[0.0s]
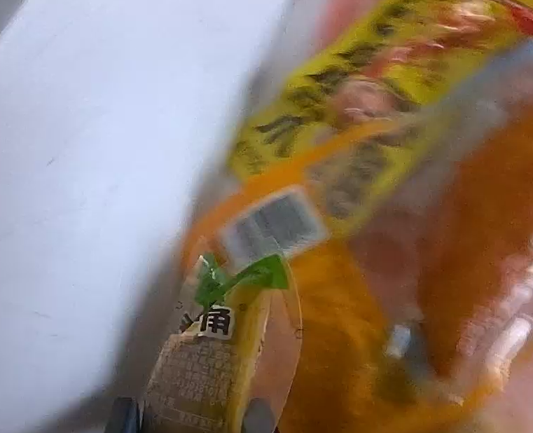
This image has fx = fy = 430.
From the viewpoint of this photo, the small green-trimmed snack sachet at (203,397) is 0.09m away.
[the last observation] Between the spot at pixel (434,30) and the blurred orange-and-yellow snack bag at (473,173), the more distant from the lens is the spot at pixel (434,30).
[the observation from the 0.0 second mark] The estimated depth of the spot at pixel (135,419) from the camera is 0.09m.
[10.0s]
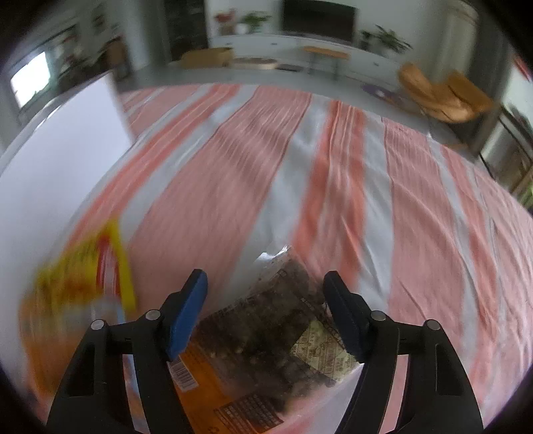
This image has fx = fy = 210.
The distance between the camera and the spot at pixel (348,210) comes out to 0.15m.
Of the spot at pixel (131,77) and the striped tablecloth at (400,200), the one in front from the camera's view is the striped tablecloth at (400,200).
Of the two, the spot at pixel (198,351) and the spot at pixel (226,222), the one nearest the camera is the spot at pixel (198,351).
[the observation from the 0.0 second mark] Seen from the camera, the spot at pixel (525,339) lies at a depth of 0.09m.
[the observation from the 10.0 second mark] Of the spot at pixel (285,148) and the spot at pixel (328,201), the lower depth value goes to the spot at pixel (328,201).
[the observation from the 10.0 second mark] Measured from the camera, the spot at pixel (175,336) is 0.06m away.
